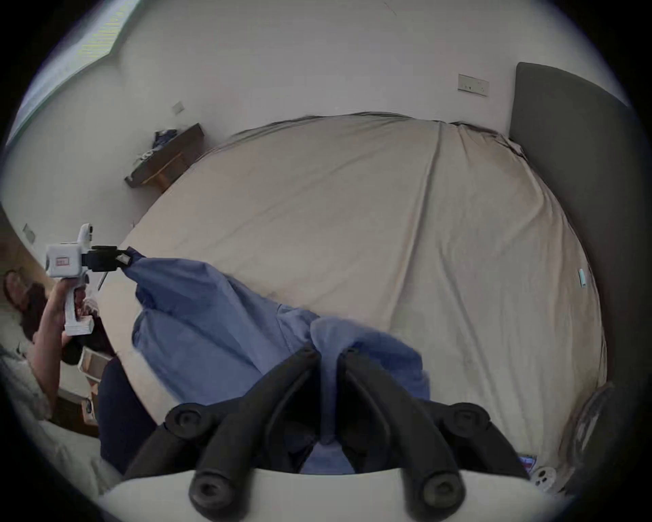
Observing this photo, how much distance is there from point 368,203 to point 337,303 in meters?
0.250

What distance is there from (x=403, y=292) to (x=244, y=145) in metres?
1.151

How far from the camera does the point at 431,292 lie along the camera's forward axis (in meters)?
0.280

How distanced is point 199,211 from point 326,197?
466mm

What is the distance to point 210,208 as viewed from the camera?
57.1cm

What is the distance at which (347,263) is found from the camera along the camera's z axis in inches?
13.46

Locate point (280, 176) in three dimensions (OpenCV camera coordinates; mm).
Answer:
(-147, -276, 581)

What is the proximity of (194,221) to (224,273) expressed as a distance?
0.316 m

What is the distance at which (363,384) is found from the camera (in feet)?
0.211

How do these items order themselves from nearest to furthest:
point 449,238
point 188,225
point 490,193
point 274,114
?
1. point 449,238
2. point 490,193
3. point 188,225
4. point 274,114

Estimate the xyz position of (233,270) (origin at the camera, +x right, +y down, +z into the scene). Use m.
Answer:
(-0.197, 0.019, 0.384)

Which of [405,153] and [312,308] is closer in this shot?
[312,308]

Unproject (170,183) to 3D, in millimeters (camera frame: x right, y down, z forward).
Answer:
(-1258, -637, 1148)

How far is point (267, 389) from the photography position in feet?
0.201

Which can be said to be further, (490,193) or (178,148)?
(178,148)

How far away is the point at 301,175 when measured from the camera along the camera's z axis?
1.826 feet

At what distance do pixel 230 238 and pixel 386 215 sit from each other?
0.376 m

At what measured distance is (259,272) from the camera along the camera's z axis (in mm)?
368

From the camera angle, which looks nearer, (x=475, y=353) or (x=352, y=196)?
(x=475, y=353)

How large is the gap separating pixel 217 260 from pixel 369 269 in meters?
0.343

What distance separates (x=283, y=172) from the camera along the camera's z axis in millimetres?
598

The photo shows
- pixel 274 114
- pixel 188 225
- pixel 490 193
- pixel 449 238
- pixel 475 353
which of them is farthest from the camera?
pixel 274 114

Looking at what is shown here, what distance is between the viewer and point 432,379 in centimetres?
20.8
